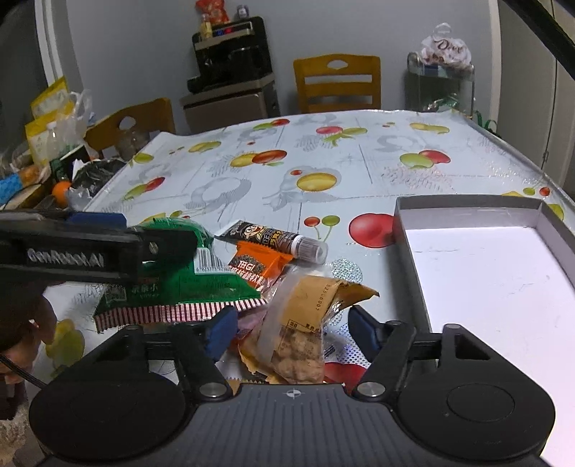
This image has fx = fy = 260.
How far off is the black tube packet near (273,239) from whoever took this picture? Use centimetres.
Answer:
Along the camera's viewing axis, the black tube packet near (273,239) is 25 centimetres out.
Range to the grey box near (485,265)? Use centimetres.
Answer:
Measured from the camera, the grey box near (485,265) is 20 centimetres away.
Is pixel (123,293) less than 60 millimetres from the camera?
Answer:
no
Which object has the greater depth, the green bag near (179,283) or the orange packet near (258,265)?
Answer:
Given the green bag near (179,283) and the orange packet near (258,265), the farther one from the lens is the orange packet.
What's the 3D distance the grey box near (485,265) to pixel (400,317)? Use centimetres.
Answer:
Going straight from the grey box near (485,265) to pixel (400,317) covers 10 centimetres.
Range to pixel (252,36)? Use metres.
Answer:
Relative to the camera, pixel (252,36) sits at a depth of 1.05 metres.
